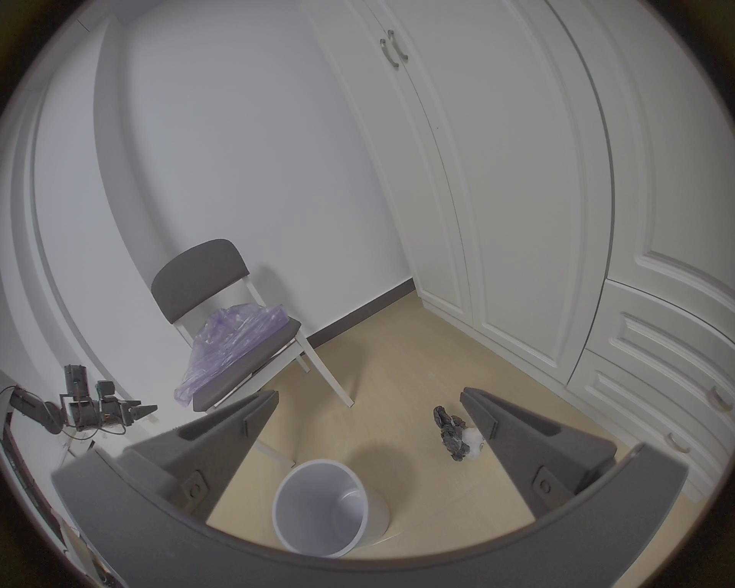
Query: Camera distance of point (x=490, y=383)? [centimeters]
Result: 59.1 centimeters
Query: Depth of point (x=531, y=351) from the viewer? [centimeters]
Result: 47.8 centimeters
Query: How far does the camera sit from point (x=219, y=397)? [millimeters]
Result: 393 millimeters
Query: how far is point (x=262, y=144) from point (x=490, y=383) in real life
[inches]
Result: 54.9 inches
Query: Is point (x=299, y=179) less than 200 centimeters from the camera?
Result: yes
